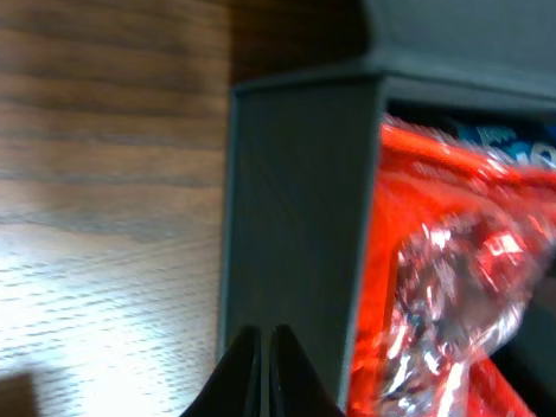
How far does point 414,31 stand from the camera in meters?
0.08

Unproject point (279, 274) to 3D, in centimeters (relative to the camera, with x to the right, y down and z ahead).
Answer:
(0.0, 2.1, 12.3)

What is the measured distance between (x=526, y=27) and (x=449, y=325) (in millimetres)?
98

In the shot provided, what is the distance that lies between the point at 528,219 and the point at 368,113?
9.4 centimetres

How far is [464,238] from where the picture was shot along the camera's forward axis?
0.448ft

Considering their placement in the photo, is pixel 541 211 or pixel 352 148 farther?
pixel 541 211

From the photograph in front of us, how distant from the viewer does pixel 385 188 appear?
127mm

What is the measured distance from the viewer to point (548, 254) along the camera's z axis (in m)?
0.14

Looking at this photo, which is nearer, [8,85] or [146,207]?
[8,85]

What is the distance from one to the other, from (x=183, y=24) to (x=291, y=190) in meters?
0.07

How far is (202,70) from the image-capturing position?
141 millimetres

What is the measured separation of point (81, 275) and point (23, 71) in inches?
2.80

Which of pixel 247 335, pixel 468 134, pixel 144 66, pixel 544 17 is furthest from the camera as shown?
pixel 468 134

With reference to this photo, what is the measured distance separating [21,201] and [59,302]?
39mm

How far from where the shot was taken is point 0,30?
111mm

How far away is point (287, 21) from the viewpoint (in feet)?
0.50

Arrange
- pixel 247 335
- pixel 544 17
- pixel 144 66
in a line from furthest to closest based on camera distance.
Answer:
pixel 144 66 → pixel 544 17 → pixel 247 335

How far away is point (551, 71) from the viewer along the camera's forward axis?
0.11m

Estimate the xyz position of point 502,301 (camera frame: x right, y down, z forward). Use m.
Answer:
(0.081, 0.034, 0.141)

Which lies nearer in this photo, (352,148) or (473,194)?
(352,148)

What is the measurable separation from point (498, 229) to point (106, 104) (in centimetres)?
14.3

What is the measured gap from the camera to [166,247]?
151 mm

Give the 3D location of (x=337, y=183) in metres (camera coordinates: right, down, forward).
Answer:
(0.014, -0.006, 0.095)
